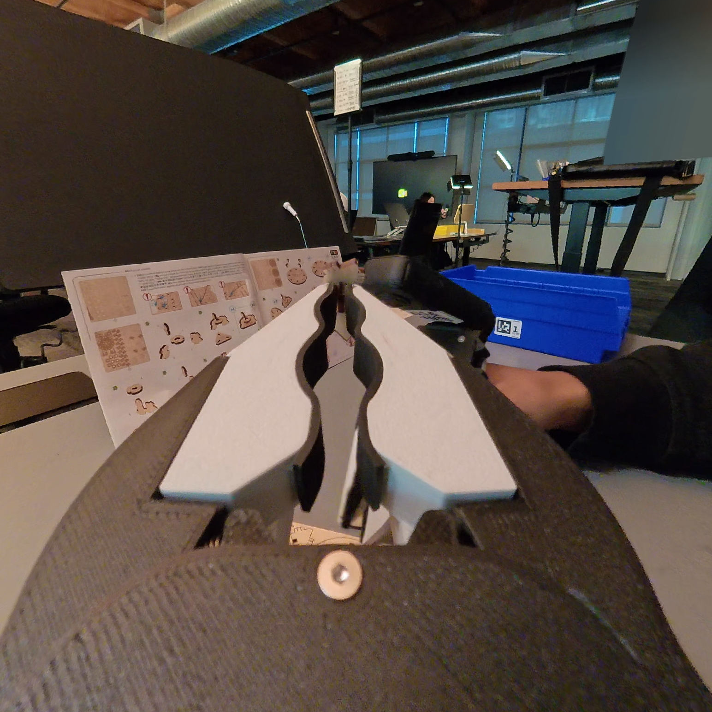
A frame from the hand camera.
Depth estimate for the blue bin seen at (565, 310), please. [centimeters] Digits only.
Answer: 54.5
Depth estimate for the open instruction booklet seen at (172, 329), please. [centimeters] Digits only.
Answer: 36.5
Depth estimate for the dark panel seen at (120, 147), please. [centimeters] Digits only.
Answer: 36.1
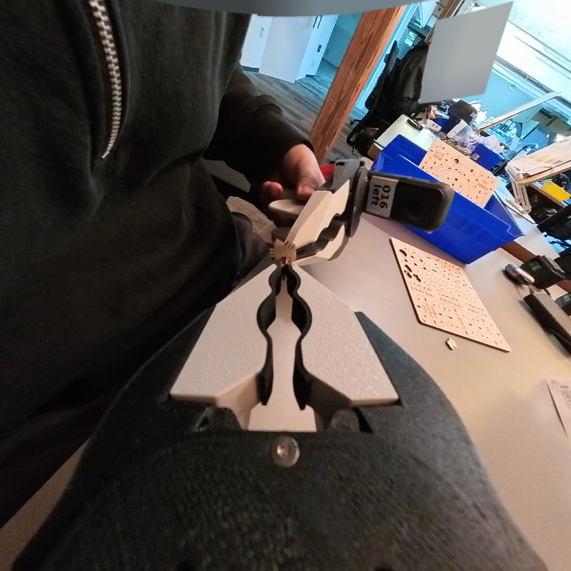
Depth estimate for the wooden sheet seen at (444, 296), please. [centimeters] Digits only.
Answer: 39.7
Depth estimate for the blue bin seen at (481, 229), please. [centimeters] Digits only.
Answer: 45.6
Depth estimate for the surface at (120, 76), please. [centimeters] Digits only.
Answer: 10.8
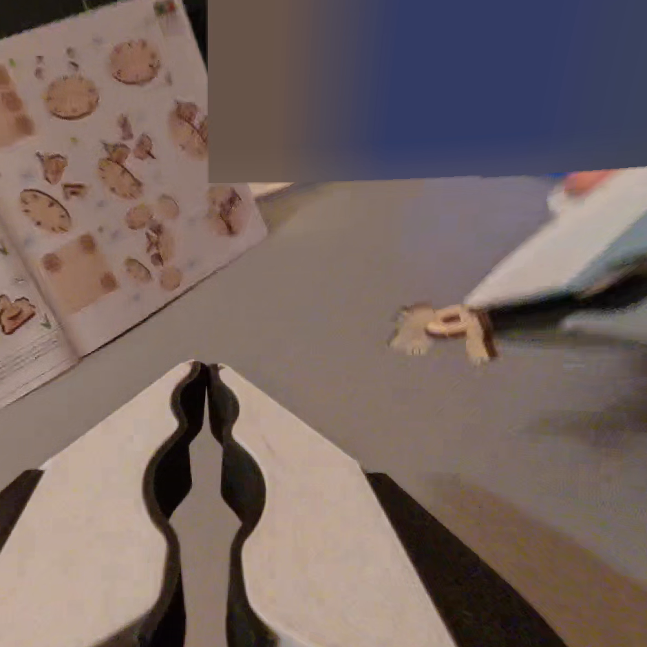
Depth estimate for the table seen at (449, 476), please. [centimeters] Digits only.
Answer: 24.2
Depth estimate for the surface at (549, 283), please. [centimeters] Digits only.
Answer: 17.3
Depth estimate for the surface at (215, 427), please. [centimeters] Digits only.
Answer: 12.6
